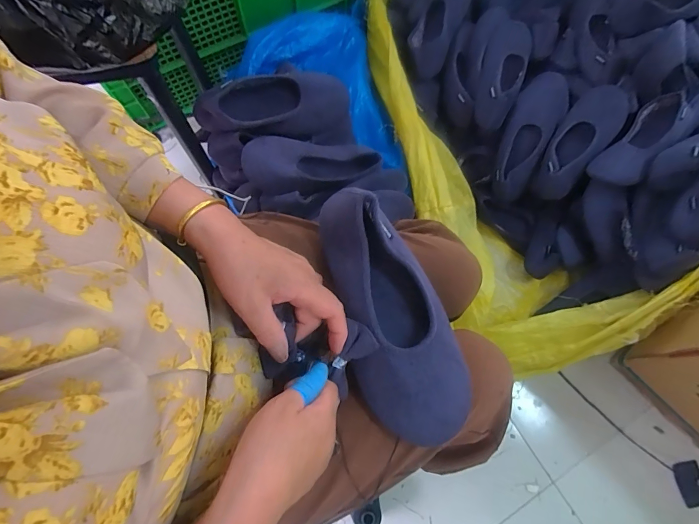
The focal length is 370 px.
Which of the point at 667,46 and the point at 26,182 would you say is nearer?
the point at 26,182

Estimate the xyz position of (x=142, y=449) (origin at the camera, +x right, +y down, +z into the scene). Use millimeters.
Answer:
(-111, 101, 200)

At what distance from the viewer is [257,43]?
770 mm

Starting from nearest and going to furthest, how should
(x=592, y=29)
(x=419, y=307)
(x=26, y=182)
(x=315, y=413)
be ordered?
(x=26, y=182)
(x=315, y=413)
(x=419, y=307)
(x=592, y=29)

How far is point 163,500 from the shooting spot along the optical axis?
0.763 feet

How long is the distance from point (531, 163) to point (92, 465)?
933 millimetres

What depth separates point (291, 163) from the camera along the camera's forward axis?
2.058 feet

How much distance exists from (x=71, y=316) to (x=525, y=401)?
88.8 cm

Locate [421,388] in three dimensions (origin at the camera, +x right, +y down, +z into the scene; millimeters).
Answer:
(65, 115, 337)

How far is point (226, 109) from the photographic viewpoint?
58.4cm

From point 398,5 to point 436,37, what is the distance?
219mm

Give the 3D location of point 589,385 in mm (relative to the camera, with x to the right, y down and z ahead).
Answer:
(541, 280, 841)

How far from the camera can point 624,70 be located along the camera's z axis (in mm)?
818

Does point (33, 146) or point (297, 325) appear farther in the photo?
point (297, 325)

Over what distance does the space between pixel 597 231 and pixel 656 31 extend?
0.422 meters

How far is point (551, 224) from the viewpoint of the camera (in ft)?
2.954

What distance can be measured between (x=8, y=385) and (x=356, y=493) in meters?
0.294

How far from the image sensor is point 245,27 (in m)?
0.919

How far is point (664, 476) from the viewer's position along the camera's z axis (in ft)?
2.581

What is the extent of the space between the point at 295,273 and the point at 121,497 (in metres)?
0.178

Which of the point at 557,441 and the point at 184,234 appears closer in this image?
the point at 184,234

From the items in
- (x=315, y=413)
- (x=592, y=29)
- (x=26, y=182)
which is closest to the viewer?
(x=26, y=182)

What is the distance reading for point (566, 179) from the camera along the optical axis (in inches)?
32.35
